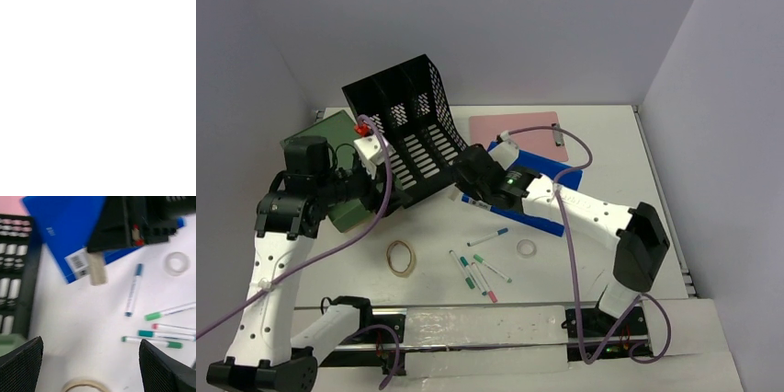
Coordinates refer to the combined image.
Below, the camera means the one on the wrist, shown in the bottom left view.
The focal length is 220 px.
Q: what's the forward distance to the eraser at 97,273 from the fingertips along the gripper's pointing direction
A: 15.0 centimeters
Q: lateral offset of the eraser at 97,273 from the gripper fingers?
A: right: 0.3 centimeters
